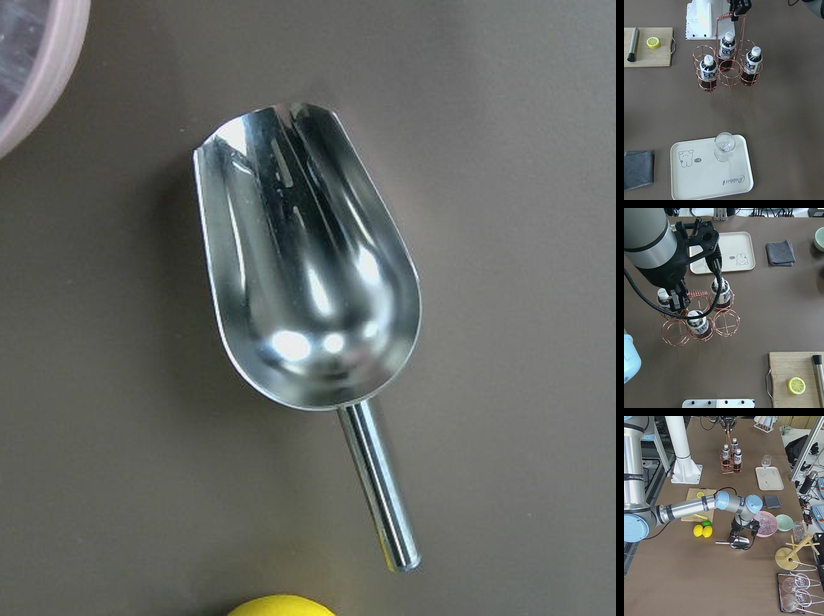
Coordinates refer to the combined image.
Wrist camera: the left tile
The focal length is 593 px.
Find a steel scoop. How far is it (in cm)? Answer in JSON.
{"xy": [313, 308], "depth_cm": 29.9}
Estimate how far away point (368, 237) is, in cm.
28.5
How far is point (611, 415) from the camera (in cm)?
35.4
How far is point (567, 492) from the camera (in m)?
0.367
